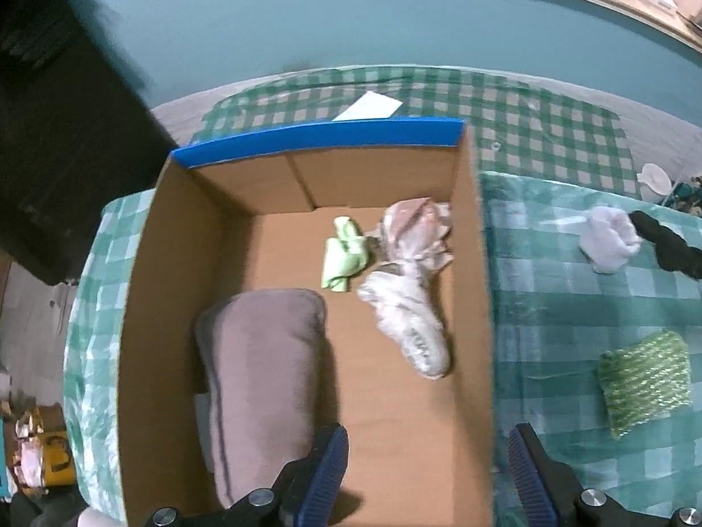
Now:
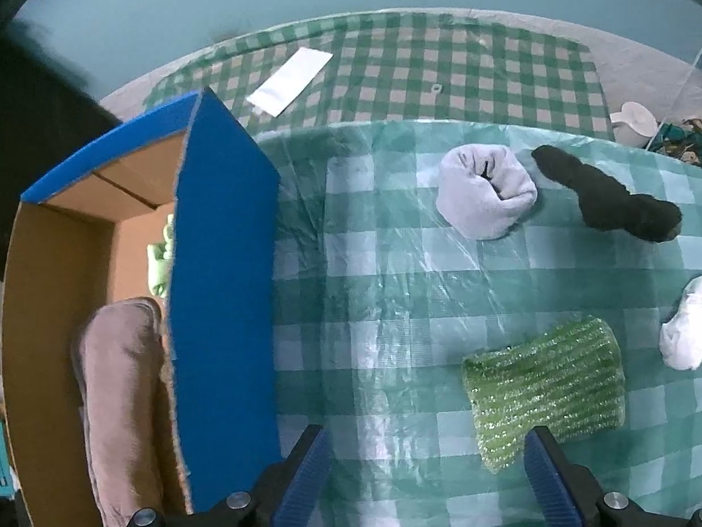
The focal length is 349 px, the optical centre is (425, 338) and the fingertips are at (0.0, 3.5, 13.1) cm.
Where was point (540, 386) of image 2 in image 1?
[645, 374]
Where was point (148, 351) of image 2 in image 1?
[315, 339]
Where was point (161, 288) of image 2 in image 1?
[337, 281]
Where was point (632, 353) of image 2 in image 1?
[692, 356]
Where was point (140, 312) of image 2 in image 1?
[304, 301]
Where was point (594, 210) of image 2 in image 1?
[668, 257]
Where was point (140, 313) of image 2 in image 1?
[305, 302]
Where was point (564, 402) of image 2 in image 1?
[658, 386]
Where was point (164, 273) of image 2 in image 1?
[348, 266]
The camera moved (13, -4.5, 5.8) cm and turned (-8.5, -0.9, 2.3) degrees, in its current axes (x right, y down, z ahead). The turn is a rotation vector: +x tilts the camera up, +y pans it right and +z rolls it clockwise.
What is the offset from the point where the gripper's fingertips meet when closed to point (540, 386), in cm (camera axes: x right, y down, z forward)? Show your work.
Match in image 1: (645, 374)
Lens distortion: too large to triangulate
Depth ≈ 20.8 cm
Right of the camera ≈ 7.2 cm
Down from the camera ≈ 3.0 cm
Offset = (right, down, depth) - fingertips = (7.2, 3.0, 20.8) - (0.0, 3.5, 13.1) = (7.2, -0.5, 7.7) cm
If I closed now, would that point be between the fingertips? no
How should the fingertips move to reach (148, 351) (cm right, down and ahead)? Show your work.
Match in image 1: (315, 339)
Lens distortion: too large to triangulate
Depth ≈ 20.5 cm
Right of the camera ≈ -21.2 cm
Down from the camera ≈ 1.0 cm
Offset = (right, down, depth) - fingertips = (-21.2, 1.0, 20.5) - (0.0, 3.5, 13.1) = (-21.2, -2.5, 7.4) cm
If I closed now, would that point be between the fingertips? no
